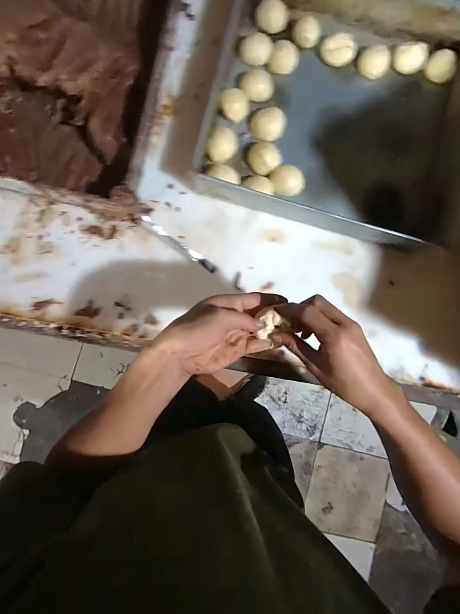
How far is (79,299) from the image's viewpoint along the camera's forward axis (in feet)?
1.48

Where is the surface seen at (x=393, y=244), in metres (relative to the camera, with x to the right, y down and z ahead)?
(0.272, -0.105, 0.485)

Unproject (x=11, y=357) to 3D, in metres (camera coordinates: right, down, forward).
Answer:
(-0.919, 0.213, 1.225)

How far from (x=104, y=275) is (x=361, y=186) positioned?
0.46m

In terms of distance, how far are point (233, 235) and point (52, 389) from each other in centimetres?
119.6

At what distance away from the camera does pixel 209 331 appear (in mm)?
284

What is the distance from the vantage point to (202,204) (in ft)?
1.59

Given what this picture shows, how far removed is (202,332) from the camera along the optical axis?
28.4cm

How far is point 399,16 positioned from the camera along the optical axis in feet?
1.69

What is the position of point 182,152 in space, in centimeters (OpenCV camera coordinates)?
(-8.1, -26.4, 49.8)

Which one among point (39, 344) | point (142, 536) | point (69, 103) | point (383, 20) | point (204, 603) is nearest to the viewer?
point (204, 603)

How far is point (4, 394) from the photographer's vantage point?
4.031 ft

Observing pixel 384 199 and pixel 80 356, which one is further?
pixel 80 356

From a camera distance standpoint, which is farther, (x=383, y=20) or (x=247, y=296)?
(x=383, y=20)

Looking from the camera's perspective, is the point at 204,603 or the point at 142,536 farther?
the point at 142,536

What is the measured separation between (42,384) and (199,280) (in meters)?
1.15

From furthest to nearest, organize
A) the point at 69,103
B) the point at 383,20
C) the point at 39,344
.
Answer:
the point at 39,344 → the point at 383,20 → the point at 69,103

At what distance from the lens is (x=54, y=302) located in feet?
1.49

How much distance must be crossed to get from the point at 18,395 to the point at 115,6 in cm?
136.1

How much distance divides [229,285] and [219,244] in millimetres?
68

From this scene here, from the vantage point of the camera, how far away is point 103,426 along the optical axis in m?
0.31

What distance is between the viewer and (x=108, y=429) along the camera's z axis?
1.033 feet

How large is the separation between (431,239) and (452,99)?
0.25m
